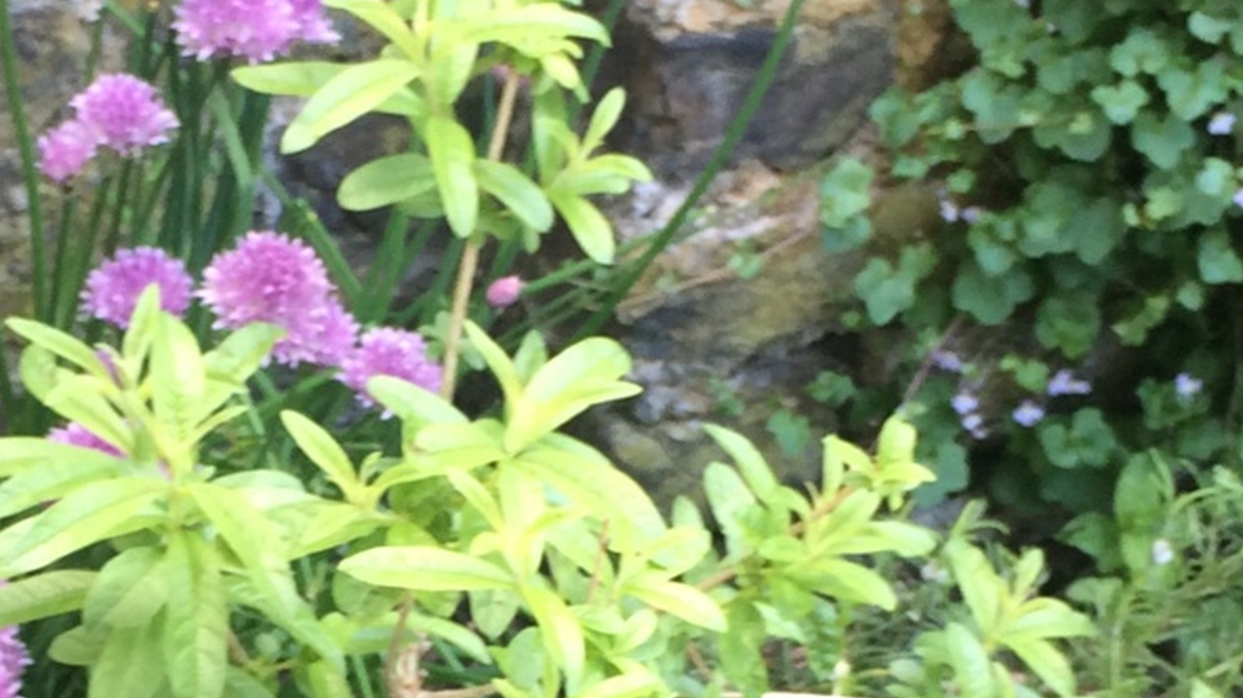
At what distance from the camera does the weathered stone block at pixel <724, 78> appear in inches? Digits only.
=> 41.6
